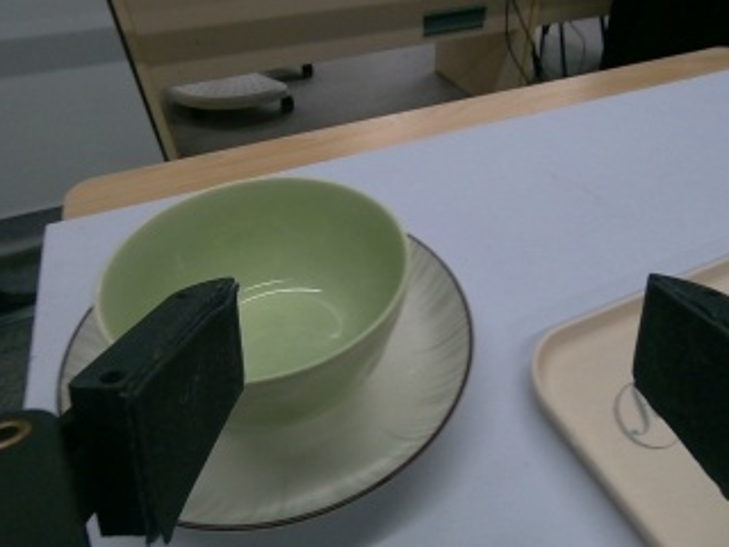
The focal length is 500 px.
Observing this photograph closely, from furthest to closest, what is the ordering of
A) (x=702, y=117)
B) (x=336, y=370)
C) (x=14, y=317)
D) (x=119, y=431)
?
1. (x=14, y=317)
2. (x=702, y=117)
3. (x=336, y=370)
4. (x=119, y=431)

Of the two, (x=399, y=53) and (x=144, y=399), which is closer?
(x=144, y=399)

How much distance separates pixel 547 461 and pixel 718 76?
1.657 ft

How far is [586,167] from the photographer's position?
37.4cm

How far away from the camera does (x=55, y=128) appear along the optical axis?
1.177 meters

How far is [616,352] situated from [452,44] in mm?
1901

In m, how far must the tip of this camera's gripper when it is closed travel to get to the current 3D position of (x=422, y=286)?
0.145

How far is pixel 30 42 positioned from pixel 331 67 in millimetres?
1237

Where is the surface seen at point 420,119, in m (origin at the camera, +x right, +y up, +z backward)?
(0.056, 0.153, -0.489)

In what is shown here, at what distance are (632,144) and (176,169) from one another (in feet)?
1.265

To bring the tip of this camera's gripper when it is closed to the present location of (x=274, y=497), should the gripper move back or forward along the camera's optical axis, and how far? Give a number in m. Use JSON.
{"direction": "forward", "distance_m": 0.073}

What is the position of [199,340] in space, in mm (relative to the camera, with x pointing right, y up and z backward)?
(-26, -11, -80)

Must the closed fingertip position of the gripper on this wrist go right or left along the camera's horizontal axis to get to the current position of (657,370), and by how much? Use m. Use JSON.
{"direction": "right", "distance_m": 0.040}

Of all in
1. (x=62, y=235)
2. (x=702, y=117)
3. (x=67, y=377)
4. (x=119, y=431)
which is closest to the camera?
(x=119, y=431)

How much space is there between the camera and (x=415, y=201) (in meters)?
0.350

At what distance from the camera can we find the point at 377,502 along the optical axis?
196mm

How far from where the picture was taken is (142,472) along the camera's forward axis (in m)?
0.065

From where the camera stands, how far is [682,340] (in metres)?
0.083

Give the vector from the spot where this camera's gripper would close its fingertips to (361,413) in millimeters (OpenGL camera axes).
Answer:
(-16, -54, -106)

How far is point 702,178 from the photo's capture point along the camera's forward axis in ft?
1.172

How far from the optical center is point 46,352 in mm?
261

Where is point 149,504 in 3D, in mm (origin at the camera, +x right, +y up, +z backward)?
(-28, -31, -66)

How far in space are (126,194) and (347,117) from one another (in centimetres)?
144.9

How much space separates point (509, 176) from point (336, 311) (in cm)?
19.5

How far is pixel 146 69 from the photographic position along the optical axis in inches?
46.91

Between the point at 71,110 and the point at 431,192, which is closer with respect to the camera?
the point at 431,192

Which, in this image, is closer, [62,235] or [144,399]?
[144,399]
